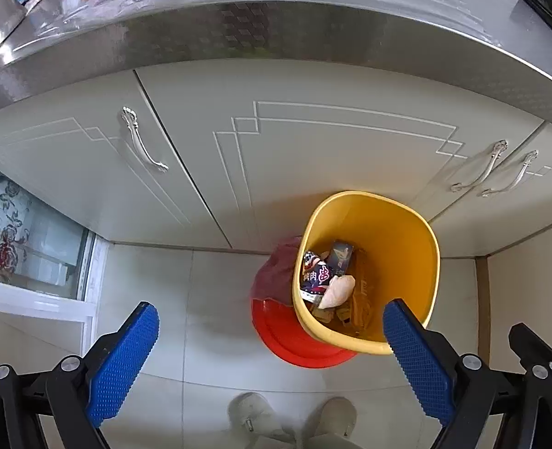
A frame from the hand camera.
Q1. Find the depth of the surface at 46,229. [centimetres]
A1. 62.9

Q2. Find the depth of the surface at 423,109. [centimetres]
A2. 22.5

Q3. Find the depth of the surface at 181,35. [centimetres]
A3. 15.1

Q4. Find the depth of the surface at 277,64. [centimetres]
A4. 19.4

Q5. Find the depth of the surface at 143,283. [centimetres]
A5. 84.1

